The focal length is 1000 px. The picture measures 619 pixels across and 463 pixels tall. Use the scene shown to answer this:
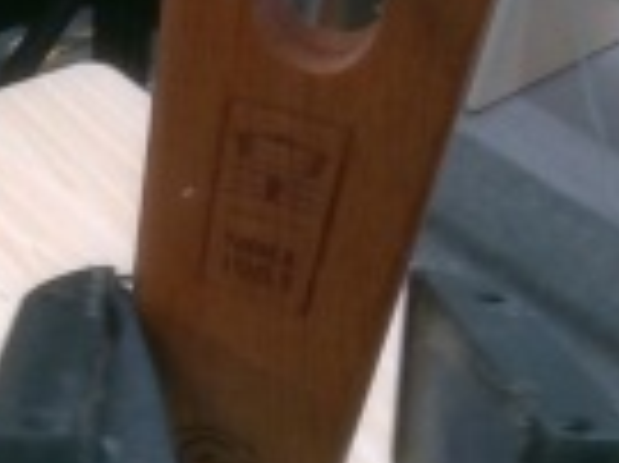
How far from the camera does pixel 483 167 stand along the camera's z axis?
1926 mm

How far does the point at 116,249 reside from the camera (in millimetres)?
618

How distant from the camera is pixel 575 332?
63.39 inches

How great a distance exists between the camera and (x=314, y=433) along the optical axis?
0.316 feet

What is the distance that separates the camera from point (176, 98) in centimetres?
8.5

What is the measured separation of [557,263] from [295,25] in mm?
1704

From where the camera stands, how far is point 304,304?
0.091 meters

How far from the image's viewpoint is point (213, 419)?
0.097 m

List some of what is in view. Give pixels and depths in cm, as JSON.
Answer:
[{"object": "handle", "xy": [277, 259], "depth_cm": 8.9}]

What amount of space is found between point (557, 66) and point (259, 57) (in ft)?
7.292

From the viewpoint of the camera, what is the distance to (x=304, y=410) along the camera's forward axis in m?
0.095

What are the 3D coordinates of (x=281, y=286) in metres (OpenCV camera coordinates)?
(-0.003, 0.005, 0.090)

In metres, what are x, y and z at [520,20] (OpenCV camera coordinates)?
(0.390, -0.398, 1.989)

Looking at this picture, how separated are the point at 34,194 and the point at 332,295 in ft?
1.925
